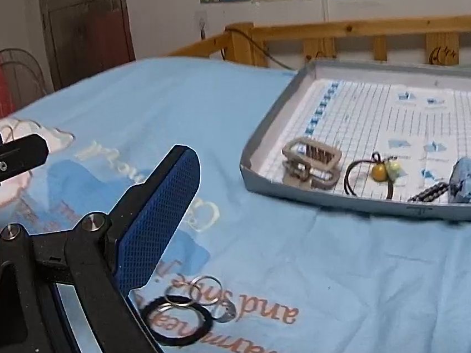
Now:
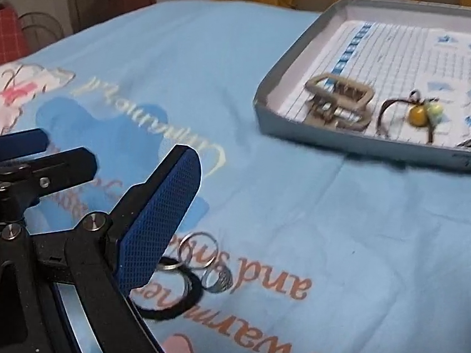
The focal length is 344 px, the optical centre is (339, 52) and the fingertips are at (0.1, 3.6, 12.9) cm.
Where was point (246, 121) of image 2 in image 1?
[234, 180]
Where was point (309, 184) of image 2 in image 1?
[291, 233]
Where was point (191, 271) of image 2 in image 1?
[201, 307]
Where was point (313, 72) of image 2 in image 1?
[288, 133]
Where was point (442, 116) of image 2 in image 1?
[400, 171]
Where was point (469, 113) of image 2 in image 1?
[424, 166]
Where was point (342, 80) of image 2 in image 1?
[313, 144]
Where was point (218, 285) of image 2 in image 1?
[225, 316]
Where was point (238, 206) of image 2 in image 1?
[234, 253]
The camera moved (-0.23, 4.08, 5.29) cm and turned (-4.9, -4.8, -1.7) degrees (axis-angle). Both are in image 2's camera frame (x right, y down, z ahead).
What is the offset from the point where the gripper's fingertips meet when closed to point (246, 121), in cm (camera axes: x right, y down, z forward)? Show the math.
Match in image 1: (234, 180)
Lens distortion: too large to triangulate
Depth ≈ 31.0 cm
Right of the camera ≈ -8.7 cm
Down from the camera ≈ 6.5 cm
Offset = (right, down, depth) - fingertips = (-8.7, 6.5, 31.0) - (0.1, 3.6, 12.9) = (-8.8, 2.9, 18.1) cm
Between the fingers? no
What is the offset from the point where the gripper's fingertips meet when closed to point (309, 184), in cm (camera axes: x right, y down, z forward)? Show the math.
Match in image 1: (291, 233)
Lens distortion: too large to triangulate
Depth ≈ 24.1 cm
Right of the camera ≈ -2.2 cm
Down from the camera ≈ 9.8 cm
Offset = (right, down, depth) - fingertips = (-2.2, 9.8, 24.1) - (0.1, 3.6, 12.9) = (-2.3, 6.2, 11.2) cm
Between the fingers? no
